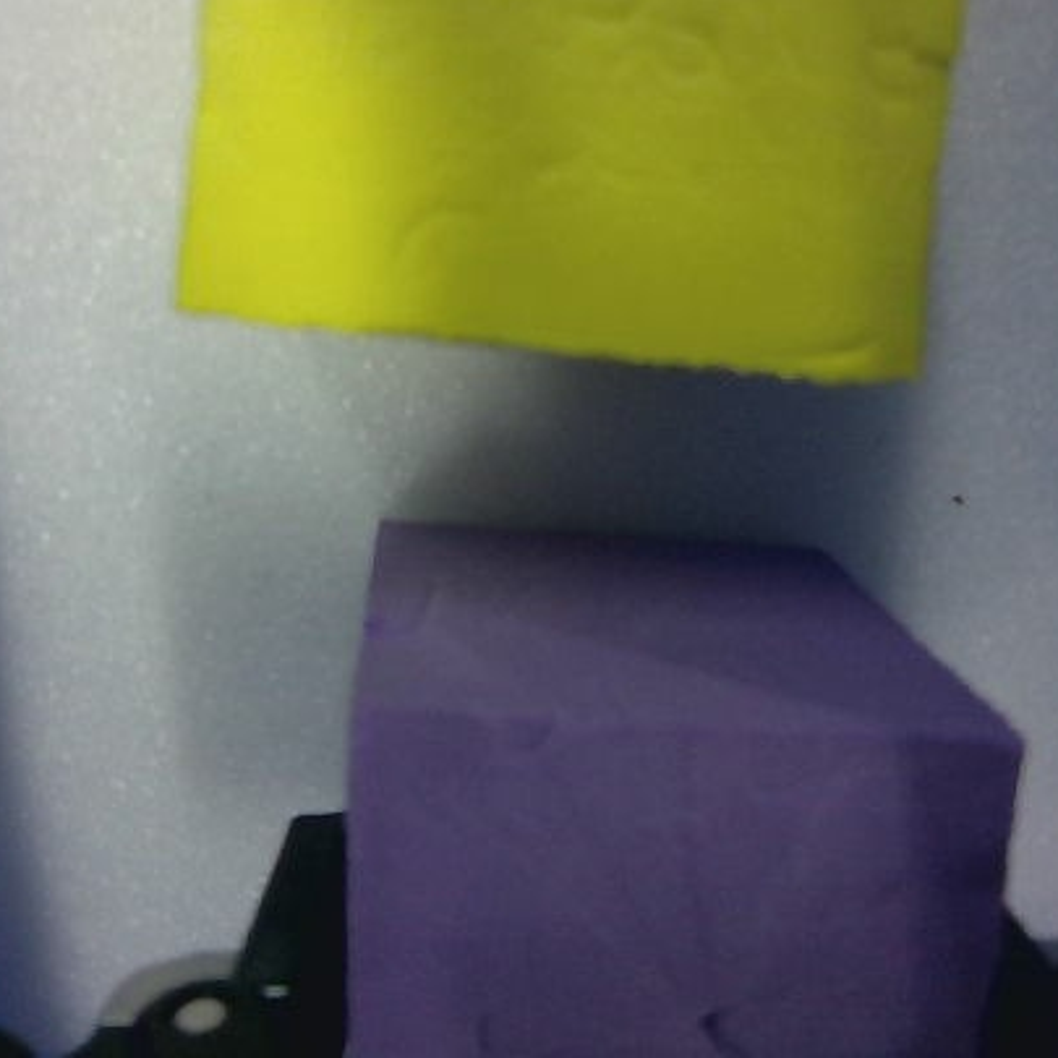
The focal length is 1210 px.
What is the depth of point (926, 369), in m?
0.162
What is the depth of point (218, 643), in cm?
16.2
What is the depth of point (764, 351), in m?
0.096
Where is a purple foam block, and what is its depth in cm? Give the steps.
Location: (680, 808)
Opposite edges: (349, 789), (1009, 833)
Span in pixels = sqrt((1009 - 349)^2 + (833 - 789)^2) = 661 px
Real span: about 5.8 cm
Distance from the camera = focal length * real span / span in pixels = 1210 * 5.8 / 661 = 10.6 cm
